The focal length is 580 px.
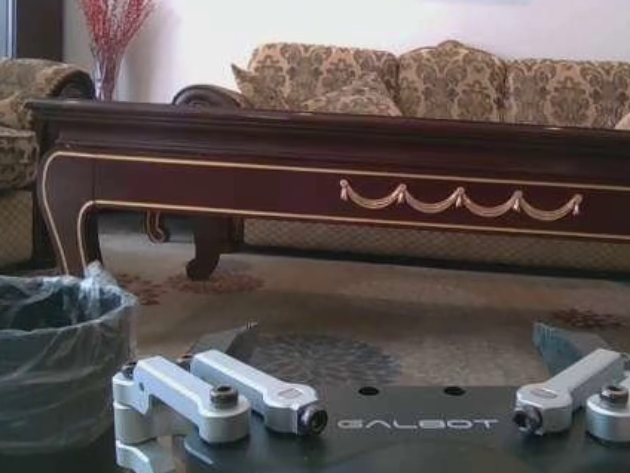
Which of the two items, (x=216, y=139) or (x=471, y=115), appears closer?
(x=216, y=139)

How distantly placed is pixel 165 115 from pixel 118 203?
0.685ft

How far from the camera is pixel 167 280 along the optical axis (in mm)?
1888

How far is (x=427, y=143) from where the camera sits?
1.06 metres

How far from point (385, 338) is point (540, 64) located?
1.92 meters

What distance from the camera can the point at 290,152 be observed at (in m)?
1.12

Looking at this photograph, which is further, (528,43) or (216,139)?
(528,43)

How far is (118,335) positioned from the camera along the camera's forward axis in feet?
2.12

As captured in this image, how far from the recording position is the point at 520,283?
208.6 cm

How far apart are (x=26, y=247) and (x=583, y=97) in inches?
93.63

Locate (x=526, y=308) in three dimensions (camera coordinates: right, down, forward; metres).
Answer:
(0.640, 0.218, 1.723)

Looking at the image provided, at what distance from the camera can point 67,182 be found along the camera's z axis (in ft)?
3.97

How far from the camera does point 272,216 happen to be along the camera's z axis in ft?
3.77

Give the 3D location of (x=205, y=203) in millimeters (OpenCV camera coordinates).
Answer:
(-212, -67, 1166)

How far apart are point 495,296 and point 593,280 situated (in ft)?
1.88

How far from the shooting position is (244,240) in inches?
94.29

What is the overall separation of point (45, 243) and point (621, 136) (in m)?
1.71

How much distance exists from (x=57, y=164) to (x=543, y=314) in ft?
4.34

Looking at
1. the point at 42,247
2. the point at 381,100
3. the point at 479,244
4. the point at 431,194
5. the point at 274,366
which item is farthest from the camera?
the point at 381,100

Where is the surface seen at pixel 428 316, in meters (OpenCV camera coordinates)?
(0.317, 0.220, 1.612)

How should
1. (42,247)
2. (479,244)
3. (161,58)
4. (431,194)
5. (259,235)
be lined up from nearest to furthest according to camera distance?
(431,194), (42,247), (479,244), (259,235), (161,58)

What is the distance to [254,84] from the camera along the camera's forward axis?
2.46 meters

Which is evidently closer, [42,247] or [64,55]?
[42,247]
